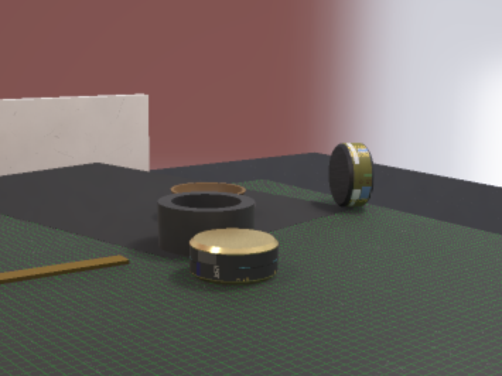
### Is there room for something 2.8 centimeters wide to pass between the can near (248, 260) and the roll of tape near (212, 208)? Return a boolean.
False

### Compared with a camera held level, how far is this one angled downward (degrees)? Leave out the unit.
11

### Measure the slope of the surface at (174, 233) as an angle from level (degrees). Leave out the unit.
90

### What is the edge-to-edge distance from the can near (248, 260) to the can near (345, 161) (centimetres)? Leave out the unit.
26.8

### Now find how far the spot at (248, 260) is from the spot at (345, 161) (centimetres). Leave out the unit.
35.5

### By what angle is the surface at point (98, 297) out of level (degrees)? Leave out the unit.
0

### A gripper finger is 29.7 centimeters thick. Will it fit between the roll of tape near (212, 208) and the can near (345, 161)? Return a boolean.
False

